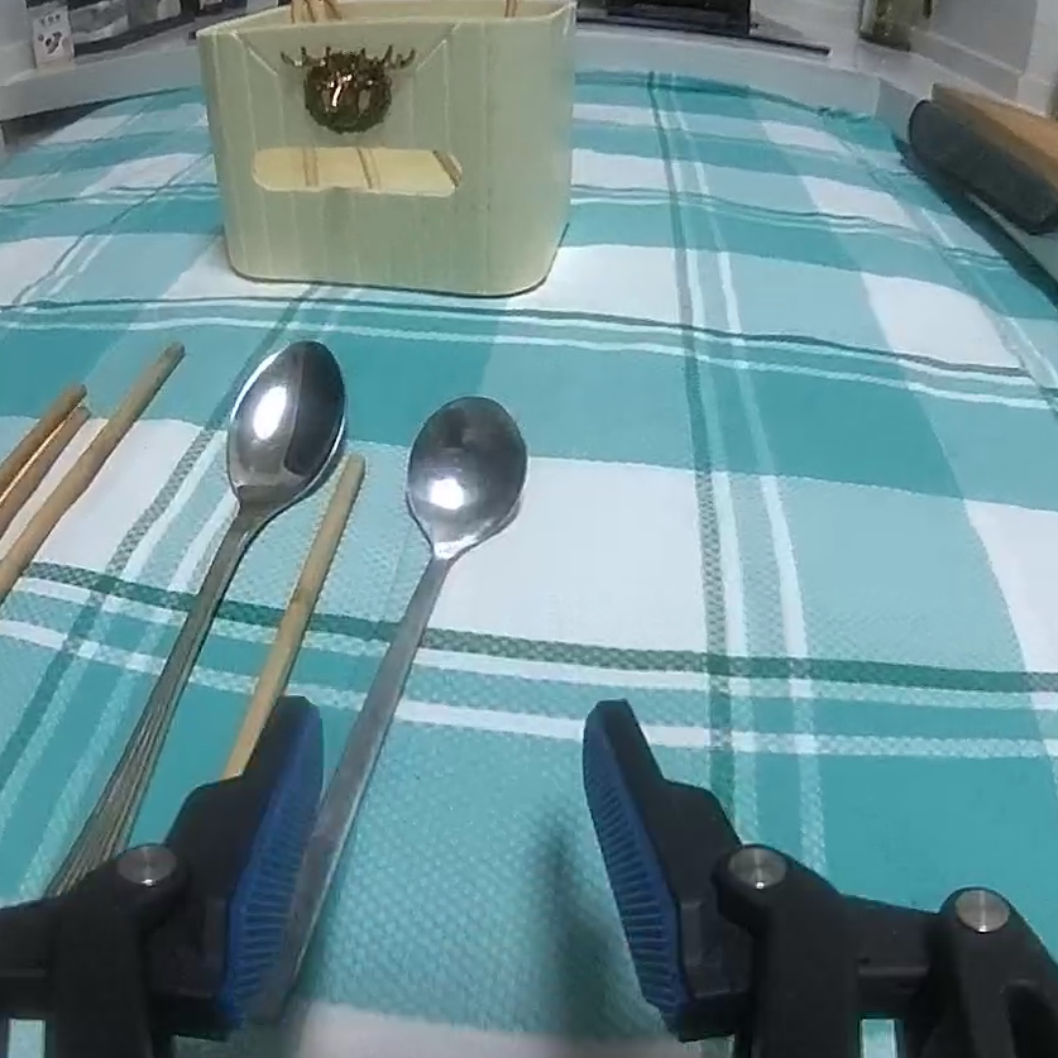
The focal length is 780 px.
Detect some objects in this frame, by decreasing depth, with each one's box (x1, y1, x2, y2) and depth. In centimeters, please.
metal spoon: [49, 341, 346, 892], 23.8 cm
metal spoon: [250, 397, 527, 1021], 21.8 cm
wooden chopstick: [222, 453, 365, 777], 19.2 cm

